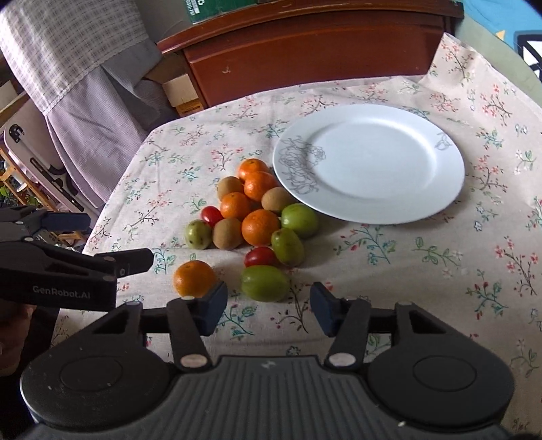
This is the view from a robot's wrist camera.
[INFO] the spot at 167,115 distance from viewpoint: 57 centimetres.
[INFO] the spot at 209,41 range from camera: 31 centimetres.
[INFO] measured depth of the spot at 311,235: 21 centimetres.
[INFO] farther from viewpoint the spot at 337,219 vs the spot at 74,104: The spot at 74,104.
